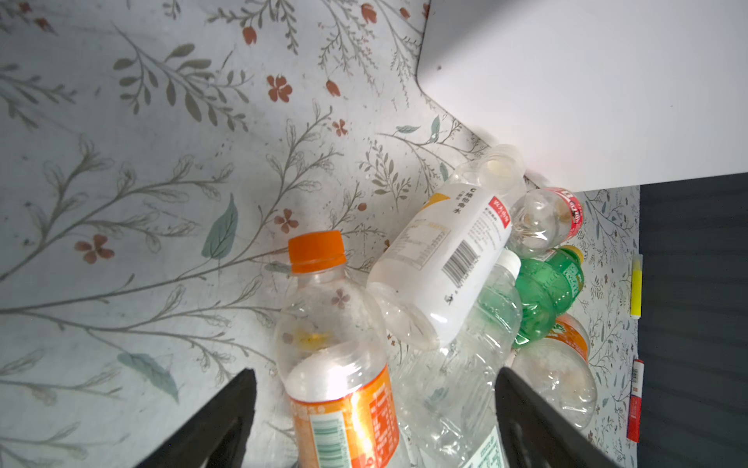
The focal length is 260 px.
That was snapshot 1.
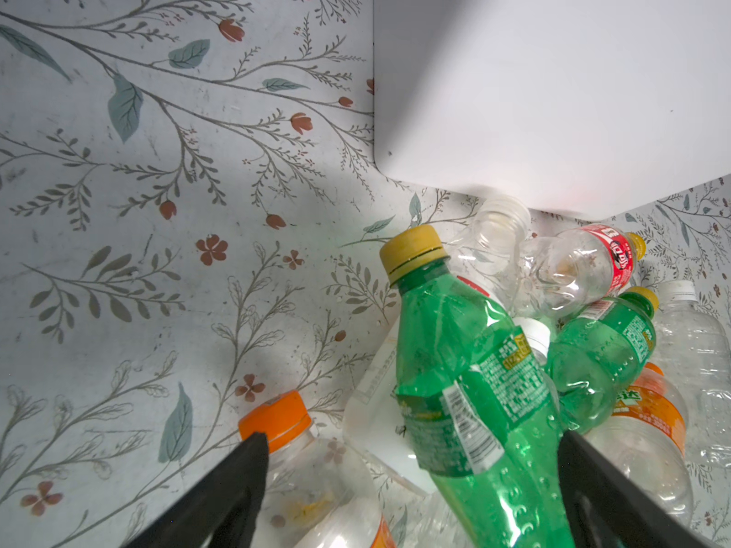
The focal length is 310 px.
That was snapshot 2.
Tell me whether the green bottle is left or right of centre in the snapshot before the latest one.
right
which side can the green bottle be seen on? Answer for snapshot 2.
right
